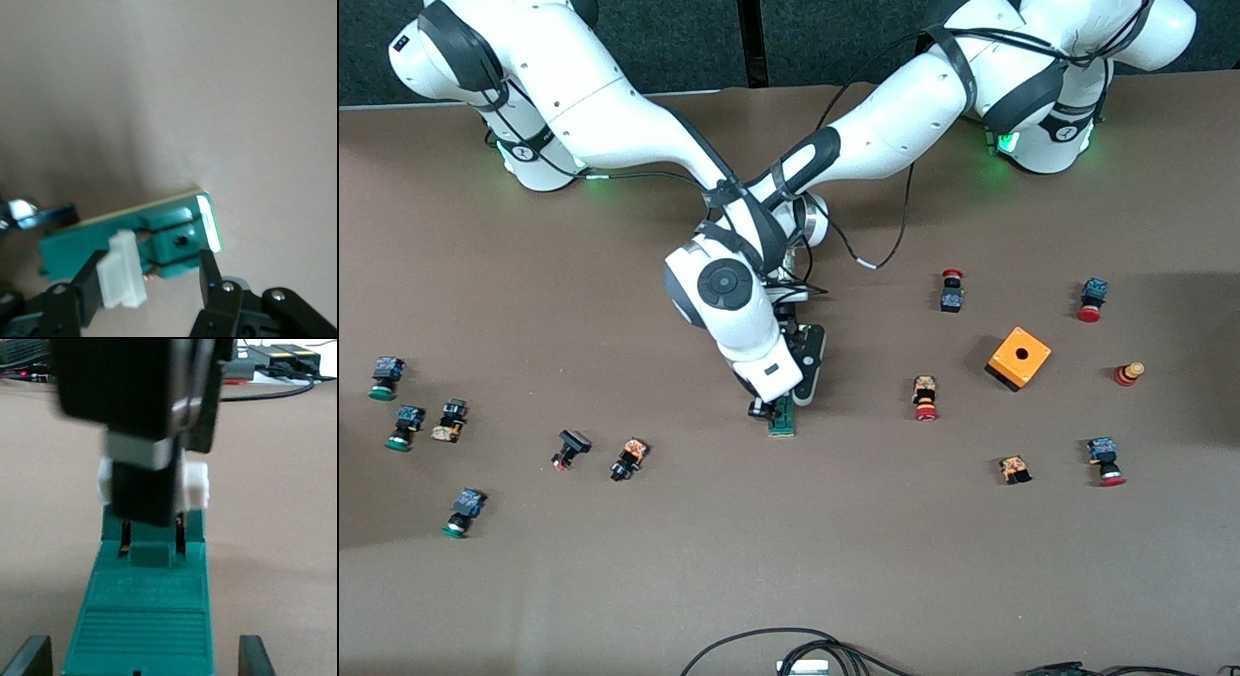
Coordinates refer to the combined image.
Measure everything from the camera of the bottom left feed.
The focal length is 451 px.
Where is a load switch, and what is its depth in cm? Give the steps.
Position in the image: (144, 630)
Endpoints: (75, 629), (212, 632)
Size in pixels = √((212 − 75)² + (632 − 629)²) = 137 px
Real size ≈ 4.3 cm
Distance from the camera = focal length × real size / size in pixels = 451 × 4.3 / 137 = 14.2 cm
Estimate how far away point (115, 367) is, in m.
0.109
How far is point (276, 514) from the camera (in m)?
0.272
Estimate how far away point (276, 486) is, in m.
0.309
